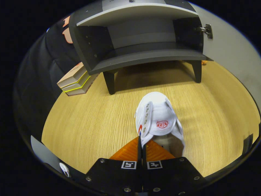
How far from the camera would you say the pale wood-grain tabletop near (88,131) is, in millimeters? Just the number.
214
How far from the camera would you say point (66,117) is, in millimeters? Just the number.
286
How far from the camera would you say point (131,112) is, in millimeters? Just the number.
221
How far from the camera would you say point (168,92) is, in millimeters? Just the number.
230
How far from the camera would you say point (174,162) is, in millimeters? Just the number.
55
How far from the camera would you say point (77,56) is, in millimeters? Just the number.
656
